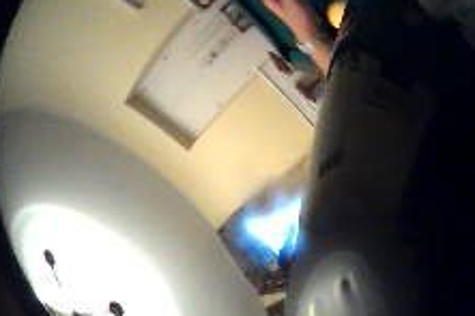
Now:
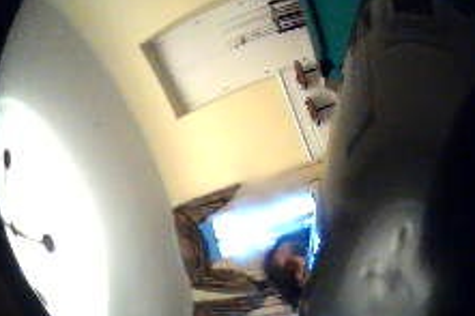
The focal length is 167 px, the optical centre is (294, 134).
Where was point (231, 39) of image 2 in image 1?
[203, 58]
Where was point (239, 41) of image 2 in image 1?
[211, 57]
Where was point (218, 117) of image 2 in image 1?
[222, 133]
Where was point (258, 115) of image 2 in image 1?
[258, 116]
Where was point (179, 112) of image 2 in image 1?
[187, 144]
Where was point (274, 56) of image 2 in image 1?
[248, 57]
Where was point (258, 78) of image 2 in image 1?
[244, 82]
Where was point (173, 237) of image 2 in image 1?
[227, 256]
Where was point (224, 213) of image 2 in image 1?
[264, 217]
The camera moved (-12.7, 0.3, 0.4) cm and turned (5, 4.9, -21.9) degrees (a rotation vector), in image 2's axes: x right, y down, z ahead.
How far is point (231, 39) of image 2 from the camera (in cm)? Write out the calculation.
Match in image 1: (203, 58)
Lens distortion: too large to triangulate
Estimated depth ≈ 225.4 cm
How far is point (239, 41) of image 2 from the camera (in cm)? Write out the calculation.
Match in image 1: (211, 57)
Lens distortion: too large to triangulate
Estimated depth ≈ 229.7 cm
